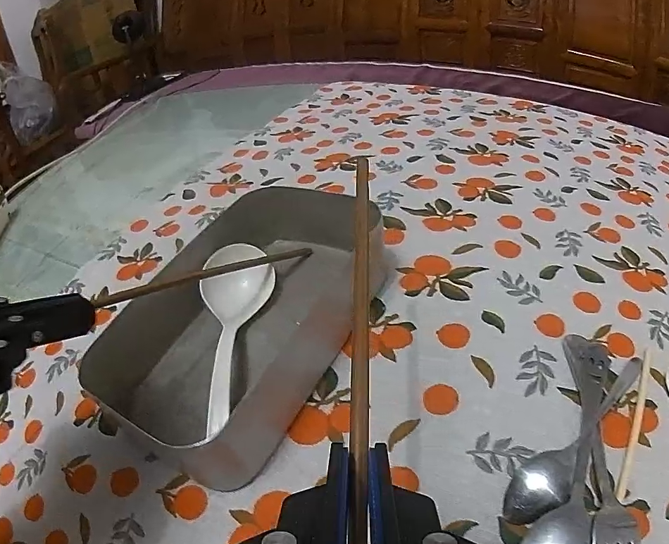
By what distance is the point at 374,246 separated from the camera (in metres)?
0.285

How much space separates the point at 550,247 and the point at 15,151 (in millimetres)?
1690

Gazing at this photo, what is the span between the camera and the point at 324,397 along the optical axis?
0.813 feet

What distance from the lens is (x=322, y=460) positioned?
0.216 m

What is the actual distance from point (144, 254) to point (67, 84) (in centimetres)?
160.0

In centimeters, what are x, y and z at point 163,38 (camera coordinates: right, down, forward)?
(-79.3, -112.8, 171.6)

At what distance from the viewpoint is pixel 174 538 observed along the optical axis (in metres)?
0.190

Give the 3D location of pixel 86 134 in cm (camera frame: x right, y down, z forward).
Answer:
(-92.4, -55.6, 139.5)

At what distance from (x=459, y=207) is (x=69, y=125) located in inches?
71.82

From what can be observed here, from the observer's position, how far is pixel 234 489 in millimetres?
209

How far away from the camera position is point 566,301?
27.5 centimetres

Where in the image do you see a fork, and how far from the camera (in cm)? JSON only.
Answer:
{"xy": [614, 539], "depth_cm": 13.8}

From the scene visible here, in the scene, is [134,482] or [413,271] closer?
[134,482]

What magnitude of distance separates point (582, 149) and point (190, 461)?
515 millimetres

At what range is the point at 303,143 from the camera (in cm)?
53.6

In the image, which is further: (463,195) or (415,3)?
(415,3)

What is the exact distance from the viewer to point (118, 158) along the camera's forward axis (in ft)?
2.222

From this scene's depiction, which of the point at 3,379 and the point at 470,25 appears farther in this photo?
the point at 470,25
